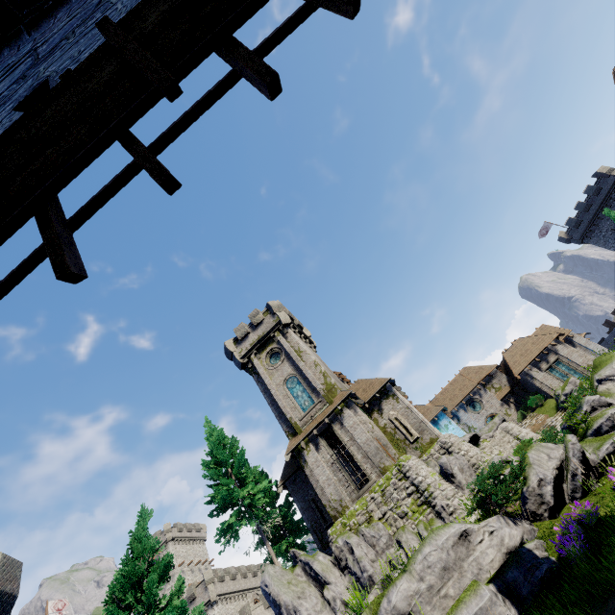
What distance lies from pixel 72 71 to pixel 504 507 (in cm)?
1418

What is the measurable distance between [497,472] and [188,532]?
3006 inches

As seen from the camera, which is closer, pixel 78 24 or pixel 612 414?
pixel 78 24

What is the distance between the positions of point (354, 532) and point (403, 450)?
22.3ft

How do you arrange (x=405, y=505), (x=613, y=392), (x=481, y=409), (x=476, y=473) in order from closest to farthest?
(x=613, y=392)
(x=405, y=505)
(x=476, y=473)
(x=481, y=409)

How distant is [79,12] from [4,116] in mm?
3119

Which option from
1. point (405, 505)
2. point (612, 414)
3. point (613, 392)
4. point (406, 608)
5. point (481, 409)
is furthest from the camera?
point (481, 409)

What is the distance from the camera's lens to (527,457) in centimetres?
1141

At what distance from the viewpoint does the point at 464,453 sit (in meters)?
20.2

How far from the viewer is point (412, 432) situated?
2316 centimetres

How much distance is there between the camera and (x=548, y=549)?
8.72 m

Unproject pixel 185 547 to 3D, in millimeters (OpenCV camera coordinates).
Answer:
(-24818, 48950, 62781)

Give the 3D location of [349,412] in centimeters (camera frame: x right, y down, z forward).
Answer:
(315, 792, 2316)

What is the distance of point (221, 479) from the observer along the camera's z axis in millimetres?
23625

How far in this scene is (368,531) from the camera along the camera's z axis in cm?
1722

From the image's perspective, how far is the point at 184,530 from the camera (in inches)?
2549

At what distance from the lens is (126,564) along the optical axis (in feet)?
43.4

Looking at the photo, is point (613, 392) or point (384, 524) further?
point (384, 524)

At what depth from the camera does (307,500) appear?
24312 mm

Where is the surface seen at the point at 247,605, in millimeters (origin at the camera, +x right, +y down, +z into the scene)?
(-9253, 45969, 47375)

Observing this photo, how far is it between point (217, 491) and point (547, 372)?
35401 millimetres

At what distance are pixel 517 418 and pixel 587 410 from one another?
85.2 ft

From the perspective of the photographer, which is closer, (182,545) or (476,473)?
(476,473)
